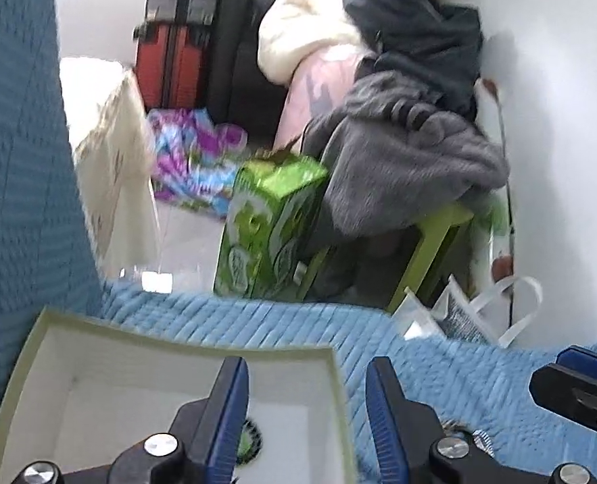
### how far away is the spot at pixel <70, 310> from the camera in this shot
Approx. 344 millimeters.

### Along the viewing direction, how far away is the spot at pixel <261, 53>?
Approx. 1149 millimeters.

### How far does the spot at pixel <208, 132> lie from the point of view of this shot?
Approx. 1400 millimeters.

